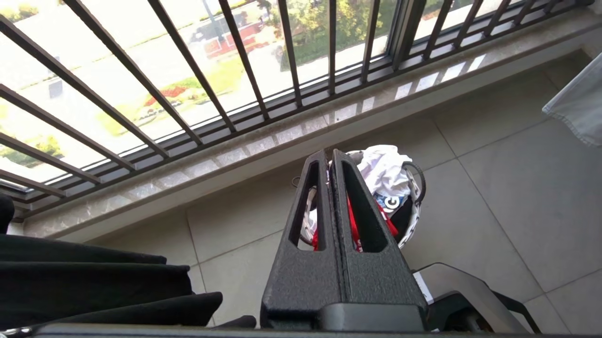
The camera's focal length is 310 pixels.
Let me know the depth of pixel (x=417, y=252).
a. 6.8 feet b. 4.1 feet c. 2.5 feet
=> b
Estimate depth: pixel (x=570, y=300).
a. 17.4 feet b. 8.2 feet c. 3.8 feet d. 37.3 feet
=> c
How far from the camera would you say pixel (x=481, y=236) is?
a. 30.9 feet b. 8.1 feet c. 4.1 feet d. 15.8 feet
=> c
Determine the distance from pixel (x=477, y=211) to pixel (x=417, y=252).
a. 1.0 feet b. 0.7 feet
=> a
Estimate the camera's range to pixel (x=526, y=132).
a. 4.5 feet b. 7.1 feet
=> a
